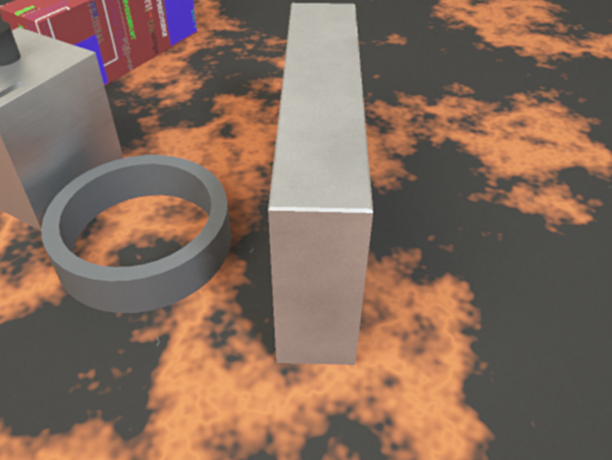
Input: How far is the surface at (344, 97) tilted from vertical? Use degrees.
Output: 90
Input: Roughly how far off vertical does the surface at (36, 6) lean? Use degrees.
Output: 90
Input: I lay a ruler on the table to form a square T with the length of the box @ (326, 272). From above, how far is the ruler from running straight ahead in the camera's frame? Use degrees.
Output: 88
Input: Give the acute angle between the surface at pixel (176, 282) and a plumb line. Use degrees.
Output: 0
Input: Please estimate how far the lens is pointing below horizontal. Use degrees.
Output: 46
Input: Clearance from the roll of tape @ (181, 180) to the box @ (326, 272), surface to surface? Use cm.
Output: 3.0
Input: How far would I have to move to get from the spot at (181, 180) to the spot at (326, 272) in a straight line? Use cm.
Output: 14.2
